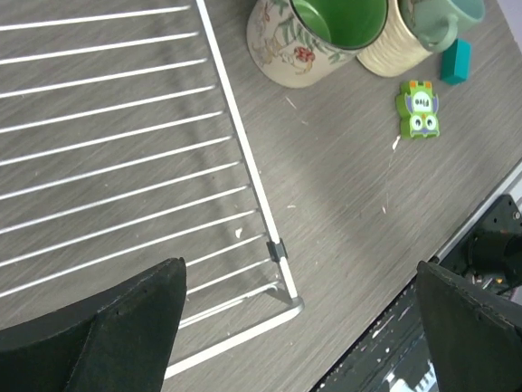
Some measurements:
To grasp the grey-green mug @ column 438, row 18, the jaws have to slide right.
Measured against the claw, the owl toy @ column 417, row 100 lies right.
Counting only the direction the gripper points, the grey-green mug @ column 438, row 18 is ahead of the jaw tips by twelve inches.
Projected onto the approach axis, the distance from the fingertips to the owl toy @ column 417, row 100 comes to thirteen inches.
